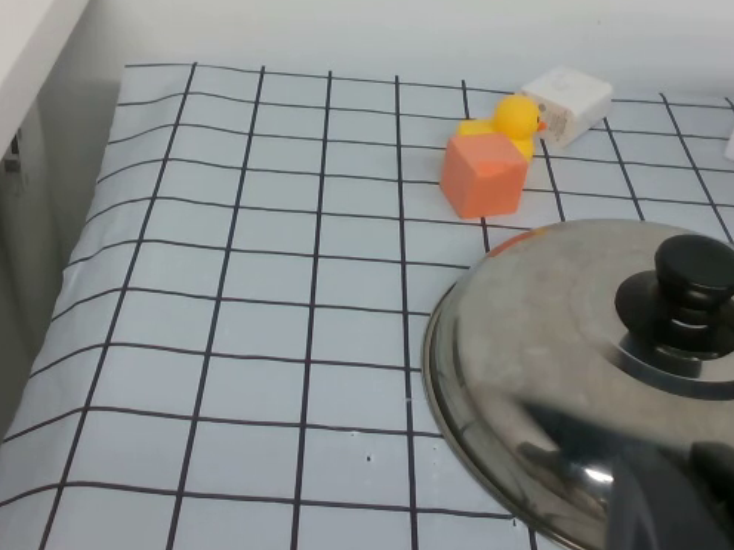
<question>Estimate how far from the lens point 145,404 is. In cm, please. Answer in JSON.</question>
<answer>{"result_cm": 39.9}</answer>
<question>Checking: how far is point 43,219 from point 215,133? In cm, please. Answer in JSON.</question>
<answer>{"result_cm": 20.6}</answer>
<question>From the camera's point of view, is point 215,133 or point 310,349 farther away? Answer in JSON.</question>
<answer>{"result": "point 215,133"}</answer>
